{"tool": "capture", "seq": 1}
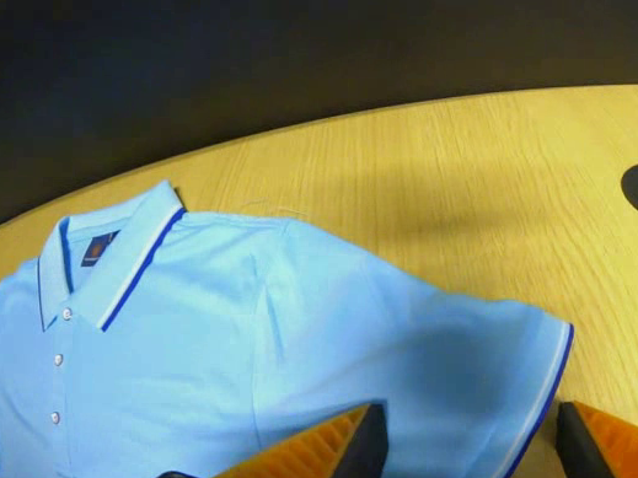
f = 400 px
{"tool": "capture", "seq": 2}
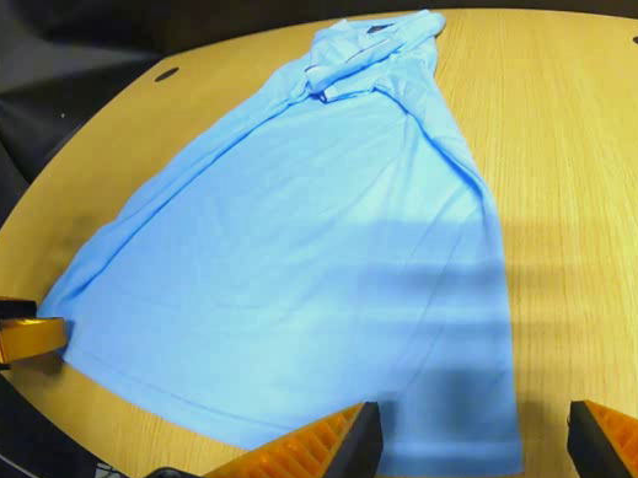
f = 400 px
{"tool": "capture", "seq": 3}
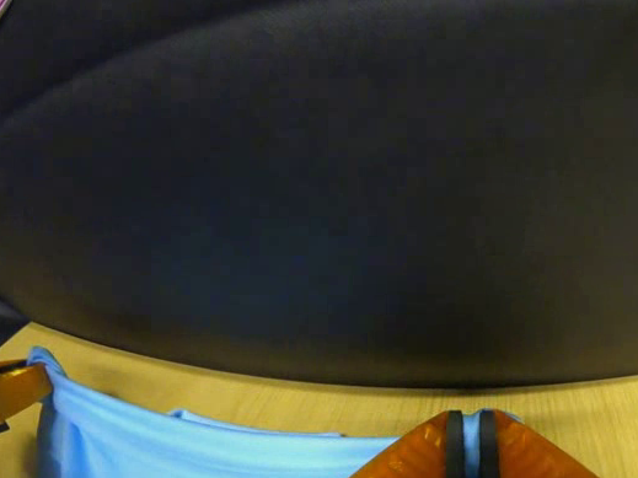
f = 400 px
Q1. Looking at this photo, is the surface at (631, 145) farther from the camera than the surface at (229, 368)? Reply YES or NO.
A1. NO

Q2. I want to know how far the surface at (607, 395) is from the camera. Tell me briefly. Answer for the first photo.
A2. Roughly 102 mm from the viewpoint.

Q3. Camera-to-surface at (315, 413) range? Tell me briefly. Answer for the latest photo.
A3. Close to 235 mm.

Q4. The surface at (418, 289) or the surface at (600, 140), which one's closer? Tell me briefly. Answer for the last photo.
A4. The surface at (600, 140), by the look of it.

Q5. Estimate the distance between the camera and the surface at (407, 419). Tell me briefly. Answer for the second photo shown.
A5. 162 mm from the camera.

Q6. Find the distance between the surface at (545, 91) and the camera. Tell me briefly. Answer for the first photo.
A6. Close to 236 mm.

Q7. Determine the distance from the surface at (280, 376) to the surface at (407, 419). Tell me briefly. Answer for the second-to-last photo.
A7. approx 71 mm

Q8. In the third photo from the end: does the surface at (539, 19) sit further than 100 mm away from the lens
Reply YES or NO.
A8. YES

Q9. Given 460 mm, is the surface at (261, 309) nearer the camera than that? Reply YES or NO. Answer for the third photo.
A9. YES

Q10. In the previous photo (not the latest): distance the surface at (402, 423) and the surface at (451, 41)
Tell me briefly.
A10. Looks like 485 mm.

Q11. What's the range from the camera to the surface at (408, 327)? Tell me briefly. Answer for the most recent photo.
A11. Roughly 173 mm from the viewpoint.

